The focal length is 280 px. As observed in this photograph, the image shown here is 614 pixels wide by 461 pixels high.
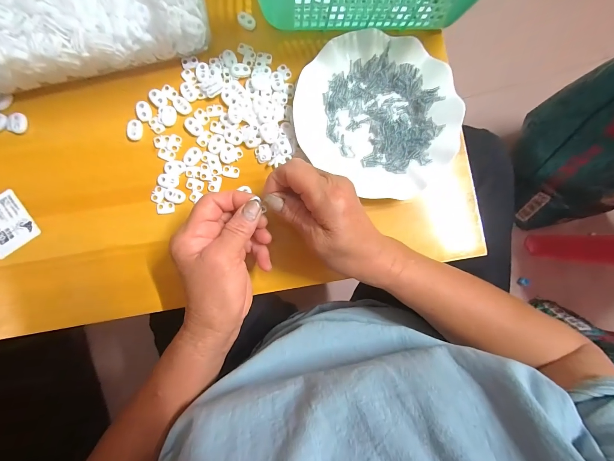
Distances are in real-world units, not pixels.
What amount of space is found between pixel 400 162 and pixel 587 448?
0.26 m

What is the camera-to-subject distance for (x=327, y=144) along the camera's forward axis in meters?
0.32

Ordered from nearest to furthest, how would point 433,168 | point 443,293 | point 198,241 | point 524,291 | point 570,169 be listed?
point 198,241
point 443,293
point 433,168
point 570,169
point 524,291

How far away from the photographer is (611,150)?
0.57m

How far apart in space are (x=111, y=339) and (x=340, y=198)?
86.4cm

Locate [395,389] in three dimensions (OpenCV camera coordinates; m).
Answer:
(0.063, 0.113, 0.198)

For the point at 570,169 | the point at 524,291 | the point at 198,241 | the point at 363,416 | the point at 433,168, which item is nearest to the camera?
the point at 363,416

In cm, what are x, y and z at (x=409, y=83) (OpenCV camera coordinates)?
(11.9, -17.0, 32.2)

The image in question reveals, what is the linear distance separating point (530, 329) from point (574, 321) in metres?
0.71

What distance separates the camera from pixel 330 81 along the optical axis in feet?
1.03

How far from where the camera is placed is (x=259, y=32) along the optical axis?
32.9 centimetres

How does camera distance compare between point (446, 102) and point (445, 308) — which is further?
point (446, 102)

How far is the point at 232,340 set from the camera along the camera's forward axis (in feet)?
0.84

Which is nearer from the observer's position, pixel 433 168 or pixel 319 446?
pixel 319 446

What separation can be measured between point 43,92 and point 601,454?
57.6 cm

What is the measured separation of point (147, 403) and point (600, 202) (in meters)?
1.01

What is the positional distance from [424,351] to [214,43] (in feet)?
1.27

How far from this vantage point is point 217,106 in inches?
12.52

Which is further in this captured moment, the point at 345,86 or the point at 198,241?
the point at 345,86

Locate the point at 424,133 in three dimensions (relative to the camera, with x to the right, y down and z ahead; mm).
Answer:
(134, -111, 317)

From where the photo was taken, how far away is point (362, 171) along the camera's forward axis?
31.6 centimetres

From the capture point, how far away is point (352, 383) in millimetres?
205

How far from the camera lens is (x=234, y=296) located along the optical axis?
9.04 inches
